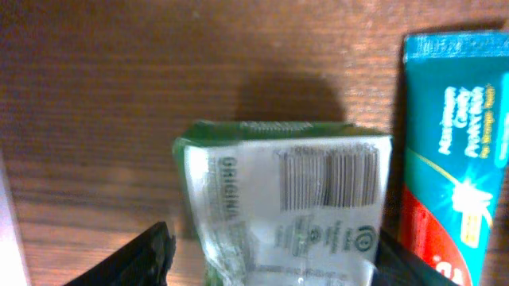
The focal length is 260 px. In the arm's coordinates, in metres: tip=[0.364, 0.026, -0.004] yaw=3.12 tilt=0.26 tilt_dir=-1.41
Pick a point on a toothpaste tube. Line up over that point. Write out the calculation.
Toothpaste tube: at (456, 63)
Spot straight below the gripper: (251, 236)
Error right in the picture ≈ 0.064 m
Error up in the picture ≈ 0.061 m
Picture right, in the arm's axes = (cos(yaw), sin(yaw)) = (cos(3.12), sin(3.12)) = (-1.000, 0.022)
Picture up, in the arm's axes = (-sin(yaw), cos(yaw)) = (-0.022, -1.000)
Move = error right × picture right + error up × picture up = 0.064 × (-1.000, 0.022) + 0.061 × (-0.022, -1.000) = (-0.065, -0.060) m
Goal = tip + move = (0.364, 0.026) + (-0.065, -0.060) = (0.299, -0.034) m
Distance to move = √((-0.065)² + (-0.060)²) = 0.088 m
Lined up to begin with (within 0.02 m)? 0.088 ≥ 0.02, so no
